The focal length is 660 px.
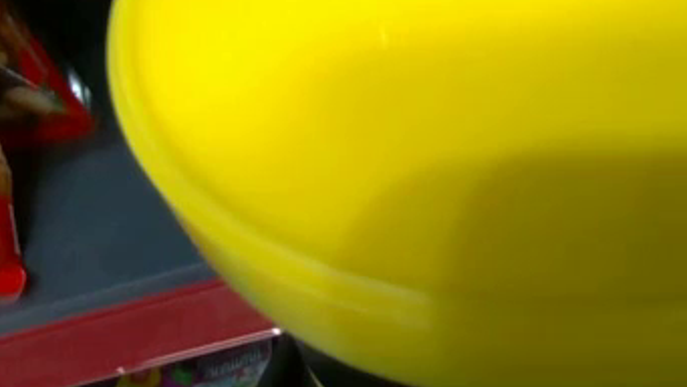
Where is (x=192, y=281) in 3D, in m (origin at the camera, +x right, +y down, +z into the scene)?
(-0.075, 0.046, 0.343)

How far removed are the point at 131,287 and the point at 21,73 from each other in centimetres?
21.6

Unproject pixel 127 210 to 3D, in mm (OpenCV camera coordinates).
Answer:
(-125, 12, 407)

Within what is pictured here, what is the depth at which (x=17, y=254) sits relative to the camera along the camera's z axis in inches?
15.95

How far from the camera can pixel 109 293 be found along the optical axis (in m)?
0.360

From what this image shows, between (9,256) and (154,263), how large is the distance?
0.313ft

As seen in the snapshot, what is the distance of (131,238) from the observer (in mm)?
384

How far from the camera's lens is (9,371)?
1.235ft

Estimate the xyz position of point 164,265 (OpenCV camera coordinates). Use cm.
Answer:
(-9.3, 3.9, 35.8)

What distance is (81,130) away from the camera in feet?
1.632

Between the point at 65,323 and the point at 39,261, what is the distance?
5.7 centimetres

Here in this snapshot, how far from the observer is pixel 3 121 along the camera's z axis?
0.495m

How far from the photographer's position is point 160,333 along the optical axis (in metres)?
0.353

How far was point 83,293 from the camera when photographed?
0.366m

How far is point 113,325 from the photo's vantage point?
35.5 cm
